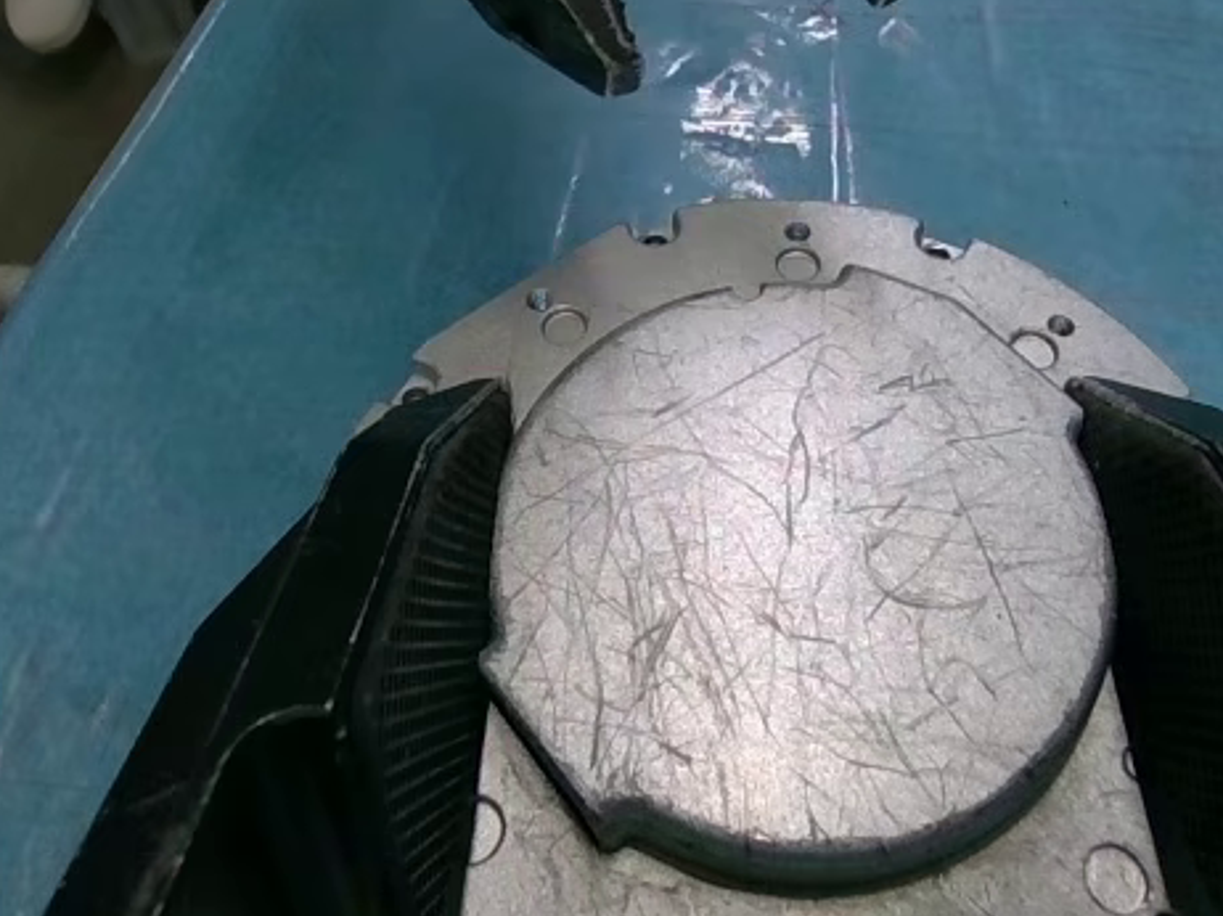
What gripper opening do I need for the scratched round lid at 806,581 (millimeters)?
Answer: 50 mm
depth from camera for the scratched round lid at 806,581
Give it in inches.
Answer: 3.3 in
